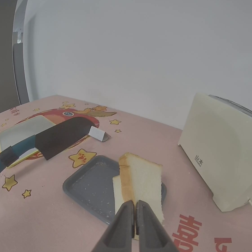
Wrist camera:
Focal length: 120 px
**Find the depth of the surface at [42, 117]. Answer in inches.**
12.4 inches

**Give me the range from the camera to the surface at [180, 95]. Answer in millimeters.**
378 millimeters

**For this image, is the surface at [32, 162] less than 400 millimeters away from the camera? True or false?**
True

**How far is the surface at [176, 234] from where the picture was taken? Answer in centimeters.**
11.1 centimeters

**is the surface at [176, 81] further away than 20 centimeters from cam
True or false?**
True

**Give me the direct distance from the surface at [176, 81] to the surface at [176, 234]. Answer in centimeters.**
41.5 centimeters

